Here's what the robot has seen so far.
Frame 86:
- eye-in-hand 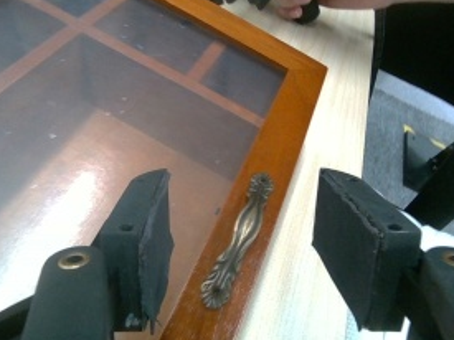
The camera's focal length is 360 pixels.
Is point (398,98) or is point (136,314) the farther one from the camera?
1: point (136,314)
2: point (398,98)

2

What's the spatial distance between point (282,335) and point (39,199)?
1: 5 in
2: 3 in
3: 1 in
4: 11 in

1

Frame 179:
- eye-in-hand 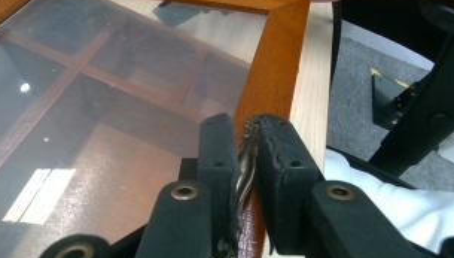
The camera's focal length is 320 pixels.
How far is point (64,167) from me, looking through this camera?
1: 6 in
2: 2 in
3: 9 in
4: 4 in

1

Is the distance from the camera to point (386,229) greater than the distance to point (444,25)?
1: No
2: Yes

1

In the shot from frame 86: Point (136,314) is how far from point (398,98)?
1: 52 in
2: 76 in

2

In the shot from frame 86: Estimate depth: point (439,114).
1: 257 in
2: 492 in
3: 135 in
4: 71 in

4

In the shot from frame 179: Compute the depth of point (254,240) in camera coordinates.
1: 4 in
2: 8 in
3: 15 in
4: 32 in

1

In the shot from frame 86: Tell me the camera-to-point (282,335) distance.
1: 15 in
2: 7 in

2

